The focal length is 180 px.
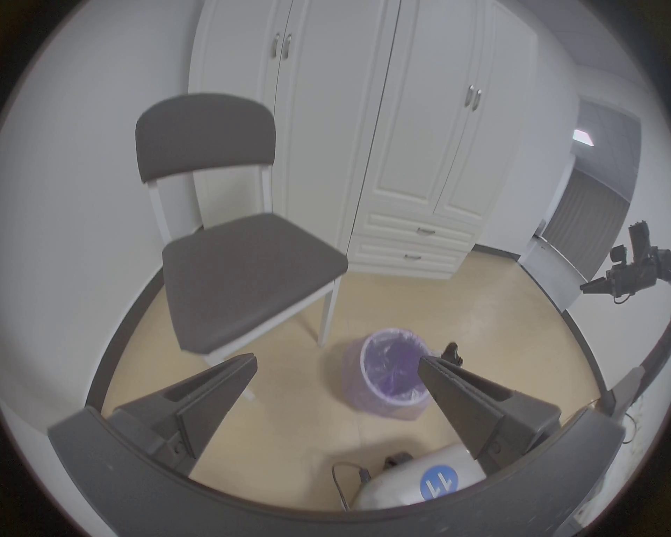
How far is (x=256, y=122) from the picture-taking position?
39.9 centimetres

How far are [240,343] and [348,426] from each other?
47.8cm

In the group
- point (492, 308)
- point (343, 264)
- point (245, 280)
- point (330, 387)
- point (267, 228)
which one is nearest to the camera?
point (245, 280)

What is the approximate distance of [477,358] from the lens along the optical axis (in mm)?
717

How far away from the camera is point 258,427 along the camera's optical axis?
433 mm

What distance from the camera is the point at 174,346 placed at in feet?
1.819

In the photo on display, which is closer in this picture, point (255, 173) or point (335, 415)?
point (335, 415)

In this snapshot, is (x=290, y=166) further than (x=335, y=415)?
Yes

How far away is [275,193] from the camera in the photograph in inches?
30.00

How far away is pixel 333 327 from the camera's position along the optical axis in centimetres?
78.6

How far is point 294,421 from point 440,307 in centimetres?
94.9

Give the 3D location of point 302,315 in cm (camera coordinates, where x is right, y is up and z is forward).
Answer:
(-14.6, -21.0, 80.4)

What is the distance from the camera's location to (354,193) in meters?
0.779

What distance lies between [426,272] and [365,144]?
2.841 ft

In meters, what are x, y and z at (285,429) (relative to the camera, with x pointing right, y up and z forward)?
(-0.157, -0.507, 0.446)

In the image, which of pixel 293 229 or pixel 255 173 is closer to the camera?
pixel 293 229

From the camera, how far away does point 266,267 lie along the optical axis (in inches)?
14.51

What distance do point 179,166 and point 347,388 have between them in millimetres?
747

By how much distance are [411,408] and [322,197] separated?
839 millimetres

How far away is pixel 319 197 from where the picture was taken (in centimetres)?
78.8

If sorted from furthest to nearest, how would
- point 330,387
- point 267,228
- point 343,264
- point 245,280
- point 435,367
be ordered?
point 330,387 > point 267,228 > point 343,264 > point 245,280 > point 435,367

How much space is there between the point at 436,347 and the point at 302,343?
62.7cm

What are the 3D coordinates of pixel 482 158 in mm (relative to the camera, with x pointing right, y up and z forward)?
(726, 545, 646)
